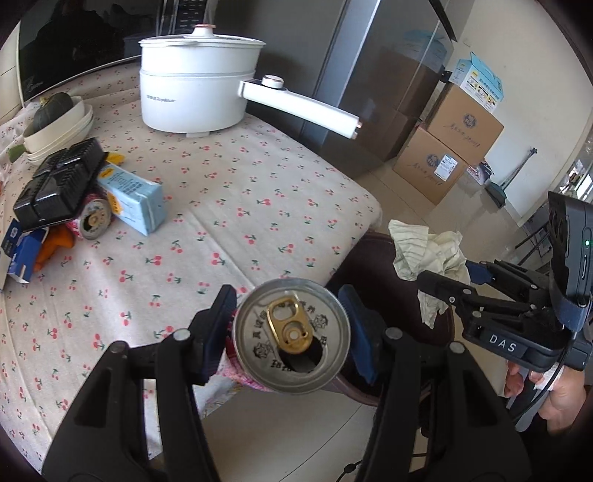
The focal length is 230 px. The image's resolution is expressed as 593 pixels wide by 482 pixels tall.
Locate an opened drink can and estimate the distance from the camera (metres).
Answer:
(292, 335), 0.090 metres

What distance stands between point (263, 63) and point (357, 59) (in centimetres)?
28.8

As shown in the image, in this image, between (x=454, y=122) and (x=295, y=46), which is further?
(x=454, y=122)

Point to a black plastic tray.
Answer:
(59,185)

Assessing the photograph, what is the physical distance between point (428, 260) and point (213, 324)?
6.40 inches

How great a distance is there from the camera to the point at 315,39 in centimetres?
36.6

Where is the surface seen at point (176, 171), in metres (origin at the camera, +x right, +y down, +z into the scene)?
(-0.156, -0.088, 0.289)

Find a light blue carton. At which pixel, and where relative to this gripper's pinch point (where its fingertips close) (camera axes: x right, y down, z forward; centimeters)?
(136, 198), offset (-14.2, -6.8, 5.1)

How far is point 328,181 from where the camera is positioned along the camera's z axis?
35.3 cm

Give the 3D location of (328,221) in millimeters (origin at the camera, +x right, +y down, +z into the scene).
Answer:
(55, -15, 293)

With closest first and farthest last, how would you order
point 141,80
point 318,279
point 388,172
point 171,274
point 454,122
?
point 171,274 → point 318,279 → point 141,80 → point 454,122 → point 388,172

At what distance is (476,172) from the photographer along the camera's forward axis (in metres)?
1.605

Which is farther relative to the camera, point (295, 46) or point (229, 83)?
point (295, 46)

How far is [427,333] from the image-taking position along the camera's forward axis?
0.318 meters

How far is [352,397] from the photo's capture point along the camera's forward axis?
193mm

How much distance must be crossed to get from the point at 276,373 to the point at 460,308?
128 mm

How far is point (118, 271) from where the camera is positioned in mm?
180

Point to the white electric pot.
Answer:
[200, 81]

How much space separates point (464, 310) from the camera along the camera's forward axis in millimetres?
109

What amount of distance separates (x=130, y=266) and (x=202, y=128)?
0.264 meters

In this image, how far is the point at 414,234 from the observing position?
0.544 ft
